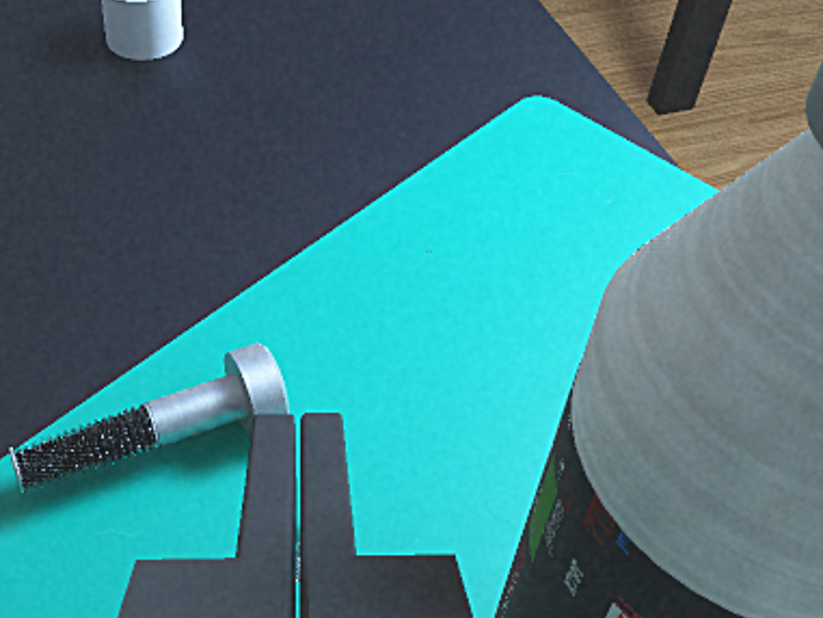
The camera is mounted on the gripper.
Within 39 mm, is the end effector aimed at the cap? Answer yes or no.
No.
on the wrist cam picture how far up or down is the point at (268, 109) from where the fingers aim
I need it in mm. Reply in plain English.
A correction of 42 mm up.
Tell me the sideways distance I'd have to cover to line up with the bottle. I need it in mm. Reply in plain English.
I'd say 51 mm to the right.
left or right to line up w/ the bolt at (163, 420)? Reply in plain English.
Confirmed: left.
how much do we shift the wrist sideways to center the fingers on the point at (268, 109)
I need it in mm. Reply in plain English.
Just about 12 mm to the left.
